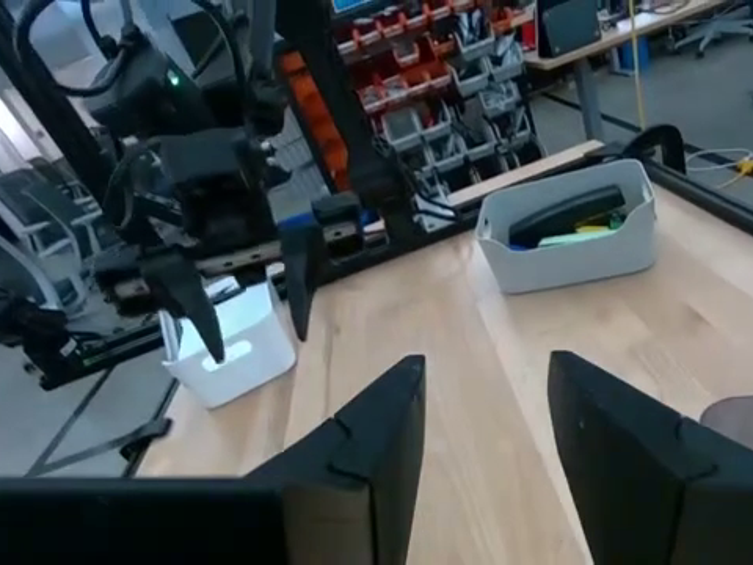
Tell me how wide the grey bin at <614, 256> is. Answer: I'd estimate 0.184 meters.
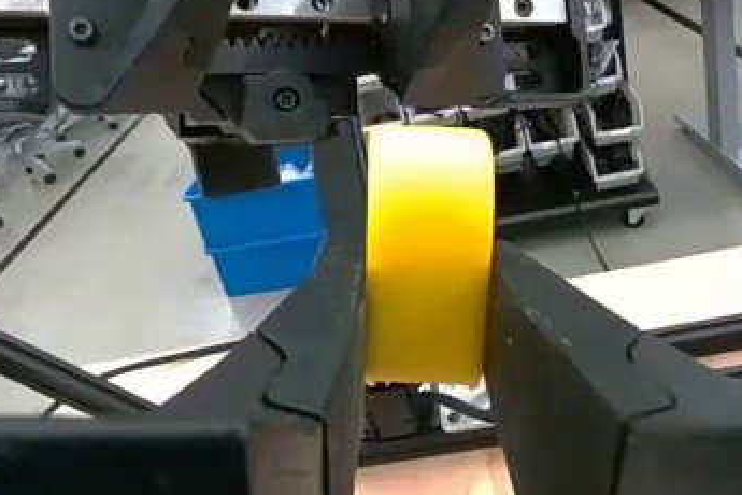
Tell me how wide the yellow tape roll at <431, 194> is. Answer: I'd estimate 0.017 meters.
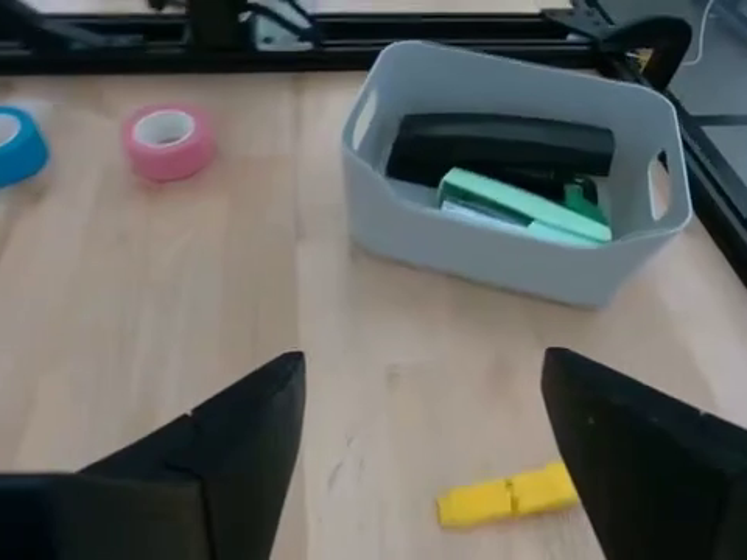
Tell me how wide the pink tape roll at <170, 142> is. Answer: I'd estimate 0.061 meters.
